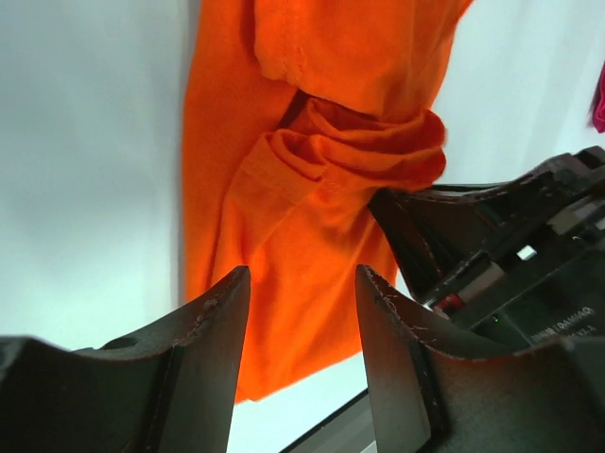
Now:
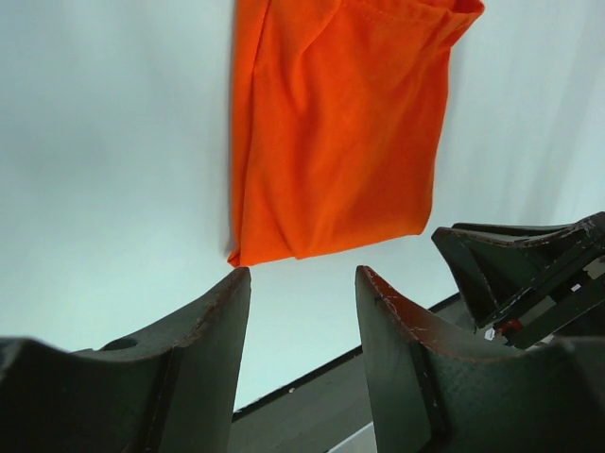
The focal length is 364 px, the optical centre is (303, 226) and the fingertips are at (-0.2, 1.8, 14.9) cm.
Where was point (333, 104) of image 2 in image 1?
[292, 271]
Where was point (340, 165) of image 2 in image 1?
[301, 316]
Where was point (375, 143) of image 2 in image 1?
[335, 287]
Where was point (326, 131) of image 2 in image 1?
[286, 297]
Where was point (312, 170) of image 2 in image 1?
[273, 329]
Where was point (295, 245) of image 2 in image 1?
[254, 391]
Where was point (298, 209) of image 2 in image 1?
[256, 363]
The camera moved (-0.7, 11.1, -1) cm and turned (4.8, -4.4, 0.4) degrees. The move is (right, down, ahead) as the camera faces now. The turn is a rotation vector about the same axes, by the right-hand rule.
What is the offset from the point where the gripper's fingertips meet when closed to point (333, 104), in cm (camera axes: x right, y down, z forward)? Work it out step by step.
Match in image 1: (292, 271)
Lens distortion: small
With the camera's turn undone = (292, 271) rotated by (-4.8, 4.4, -0.4) degrees = (320, 302)
Disparity in y = 302 - 104 = 198 px
Pixels from centre = 302 - 226 = 76 px
Depth = (focal length · move down - pixels from centre · move ahead) / disparity = (364 · 11.1 - 76 · (-1)) / 198 = (4040.4 - (-76)) / 198 = 4116.4 / 198 = 20.8 cm
Right of the camera = (x - centre x) · depth / focal length = (333 - 303) · 20.8 / 364 = 1.7 cm
Down from the camera = (y - centre y) · depth / focal length = (104 - 226) · 20.8 / 364 = -7.0 cm
From the fingertips = (right, down, depth) - fingertips = (1.7, -7.0, 20.8) - (-0.2, 1.8, 14.9) = (1.9, -8.8, 5.9) cm
Between the fingers? no
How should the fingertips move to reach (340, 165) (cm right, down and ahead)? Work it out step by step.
Match in image 1: (301, 316)
Lens distortion: small
With the camera's turn undone = (301, 316) rotated by (-4.8, 4.4, -0.4) degrees = (330, 349)
Disparity in y = 349 - 165 = 184 px
Pixels from centre = 349 - 226 = 123 px
Depth = (focal length · move down - pixels from centre · move ahead) / disparity = (364 · 11.1 - 123 · (-1)) / 184 = (4040.4 - (-123)) / 184 = 4163.4 / 184 = 22.6 cm
Right of the camera = (x - centre x) · depth / focal length = (340 - 303) · 22.6 / 364 = 2.3 cm
Down from the camera = (y - centre y) · depth / focal length = (165 - 226) · 22.6 / 364 = -3.8 cm
From the fingertips = (right, down, depth) - fingertips = (2.3, -3.8, 22.6) - (-0.2, 1.8, 14.9) = (2.5, -5.6, 7.7) cm
Between the fingers? no
